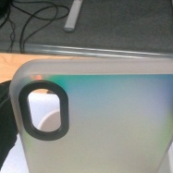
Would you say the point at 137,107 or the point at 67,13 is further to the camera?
the point at 67,13

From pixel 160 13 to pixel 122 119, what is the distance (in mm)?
1594

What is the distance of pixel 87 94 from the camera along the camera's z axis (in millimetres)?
70

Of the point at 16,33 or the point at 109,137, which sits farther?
the point at 16,33

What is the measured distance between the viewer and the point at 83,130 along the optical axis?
0.08 metres

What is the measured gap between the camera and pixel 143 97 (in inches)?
2.86

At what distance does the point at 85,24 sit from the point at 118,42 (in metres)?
0.29

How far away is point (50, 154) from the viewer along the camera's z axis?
0.09 metres

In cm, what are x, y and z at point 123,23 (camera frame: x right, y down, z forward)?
(26.0, -44.6, 142.2)

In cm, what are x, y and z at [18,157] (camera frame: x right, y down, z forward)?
(-7.9, 8.3, 23.3)

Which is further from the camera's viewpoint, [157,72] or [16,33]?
[16,33]

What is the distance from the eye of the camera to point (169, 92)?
0.07 metres

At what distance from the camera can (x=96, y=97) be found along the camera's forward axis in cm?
7.1

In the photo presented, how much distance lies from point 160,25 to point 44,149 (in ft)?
4.88

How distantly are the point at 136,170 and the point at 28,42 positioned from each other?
1338 mm

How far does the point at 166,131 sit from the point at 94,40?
50.52 inches

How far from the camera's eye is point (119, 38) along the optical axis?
1327 mm

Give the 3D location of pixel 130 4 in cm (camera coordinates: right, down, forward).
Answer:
(33.7, -64.1, 155.9)

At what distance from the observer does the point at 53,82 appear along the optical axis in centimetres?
6.7

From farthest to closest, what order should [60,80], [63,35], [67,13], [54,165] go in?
[67,13] > [63,35] > [54,165] > [60,80]

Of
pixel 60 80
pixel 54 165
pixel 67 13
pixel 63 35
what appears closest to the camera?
pixel 60 80

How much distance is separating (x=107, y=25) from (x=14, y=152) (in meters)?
1.30

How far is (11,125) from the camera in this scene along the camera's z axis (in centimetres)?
8.2
